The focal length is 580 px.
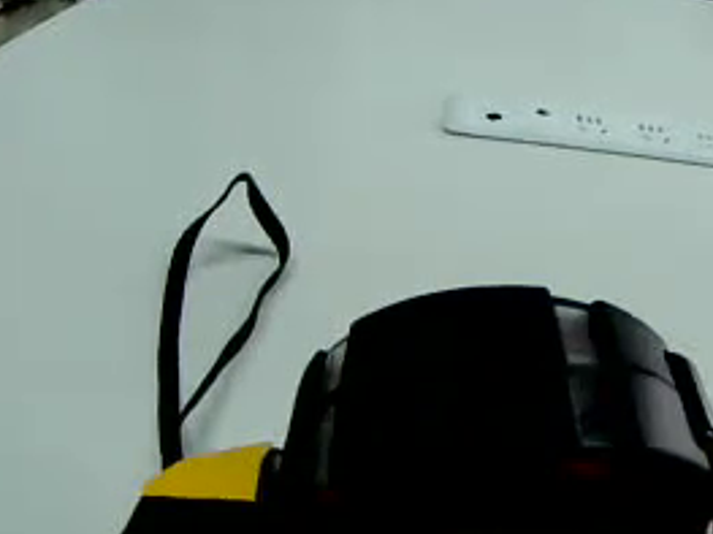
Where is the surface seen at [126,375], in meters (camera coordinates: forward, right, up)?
(0.186, -0.082, -0.038)

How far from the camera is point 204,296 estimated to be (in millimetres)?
216

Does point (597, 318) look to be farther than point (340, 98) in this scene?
No

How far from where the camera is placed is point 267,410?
0.18m

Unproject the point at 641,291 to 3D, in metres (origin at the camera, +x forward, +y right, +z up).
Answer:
(0.211, 0.114, -0.012)

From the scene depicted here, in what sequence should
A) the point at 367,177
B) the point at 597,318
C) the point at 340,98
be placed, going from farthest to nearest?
1. the point at 340,98
2. the point at 367,177
3. the point at 597,318

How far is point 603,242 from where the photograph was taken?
0.772 ft

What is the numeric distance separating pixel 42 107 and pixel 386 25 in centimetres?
29.7

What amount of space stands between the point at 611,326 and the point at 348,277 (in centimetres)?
14.4

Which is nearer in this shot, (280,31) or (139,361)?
(139,361)

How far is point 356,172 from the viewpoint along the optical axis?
11.11 inches

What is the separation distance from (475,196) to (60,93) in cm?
30.9

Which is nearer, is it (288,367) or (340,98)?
(288,367)

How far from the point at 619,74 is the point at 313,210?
293 mm

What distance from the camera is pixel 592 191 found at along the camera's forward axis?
26.9 centimetres

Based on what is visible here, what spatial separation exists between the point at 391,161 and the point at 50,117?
0.779 feet

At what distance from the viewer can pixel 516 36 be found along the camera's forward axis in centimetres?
45.7

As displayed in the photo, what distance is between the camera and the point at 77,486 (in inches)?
6.02

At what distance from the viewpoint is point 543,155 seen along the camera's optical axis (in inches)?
11.63

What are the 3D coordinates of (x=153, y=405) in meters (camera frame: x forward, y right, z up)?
(0.178, -0.069, -0.046)

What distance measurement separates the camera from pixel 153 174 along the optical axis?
0.28 meters

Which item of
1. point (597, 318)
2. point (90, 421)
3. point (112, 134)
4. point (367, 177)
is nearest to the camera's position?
point (597, 318)

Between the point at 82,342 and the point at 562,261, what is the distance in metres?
0.20
